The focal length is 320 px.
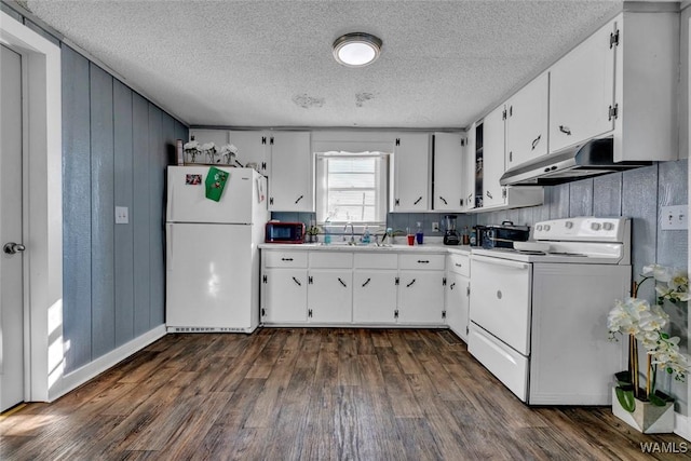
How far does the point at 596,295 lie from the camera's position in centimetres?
184

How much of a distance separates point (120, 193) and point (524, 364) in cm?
303

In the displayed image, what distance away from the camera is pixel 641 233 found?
1.79 meters

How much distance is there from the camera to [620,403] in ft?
5.60

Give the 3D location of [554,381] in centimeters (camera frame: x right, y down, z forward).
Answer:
(120, 87, 186)

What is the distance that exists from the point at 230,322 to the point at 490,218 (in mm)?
2882

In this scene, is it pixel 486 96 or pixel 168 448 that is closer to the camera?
pixel 168 448

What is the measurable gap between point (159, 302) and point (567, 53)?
146 inches

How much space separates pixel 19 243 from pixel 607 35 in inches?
135

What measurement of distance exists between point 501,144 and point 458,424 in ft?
7.25

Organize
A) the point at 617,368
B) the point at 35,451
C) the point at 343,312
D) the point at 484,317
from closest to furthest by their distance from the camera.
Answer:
1. the point at 35,451
2. the point at 617,368
3. the point at 484,317
4. the point at 343,312

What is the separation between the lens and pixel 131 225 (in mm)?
2627

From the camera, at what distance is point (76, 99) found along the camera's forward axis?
2.08 meters

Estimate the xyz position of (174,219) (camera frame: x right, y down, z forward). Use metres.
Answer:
(-1.61, -0.10, 3.05)

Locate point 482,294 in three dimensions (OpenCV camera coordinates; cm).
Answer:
(102, 48, 243)

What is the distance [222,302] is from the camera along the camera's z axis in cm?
307

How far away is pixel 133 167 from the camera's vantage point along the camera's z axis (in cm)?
265

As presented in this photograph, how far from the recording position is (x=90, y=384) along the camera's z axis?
210 centimetres

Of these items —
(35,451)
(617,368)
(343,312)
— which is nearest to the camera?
(35,451)

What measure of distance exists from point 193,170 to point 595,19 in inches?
123

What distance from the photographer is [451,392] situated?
203 cm

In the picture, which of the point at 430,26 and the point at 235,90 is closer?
the point at 430,26

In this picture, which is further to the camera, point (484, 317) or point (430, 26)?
point (484, 317)
